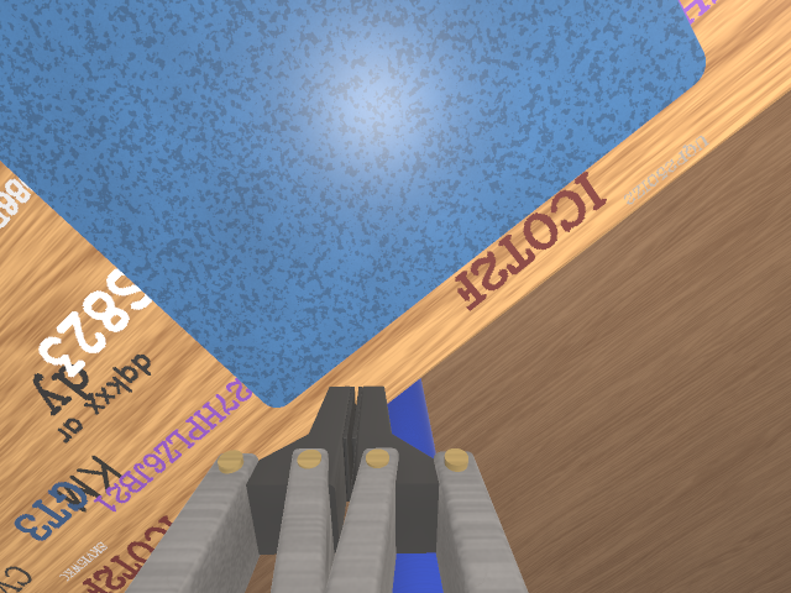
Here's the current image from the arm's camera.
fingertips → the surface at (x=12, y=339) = 19.7 cm
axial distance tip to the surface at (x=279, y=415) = 8.9 cm
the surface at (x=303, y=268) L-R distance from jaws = left: 3.3 cm
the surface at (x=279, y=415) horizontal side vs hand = left
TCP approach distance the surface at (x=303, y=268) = 9.5 cm
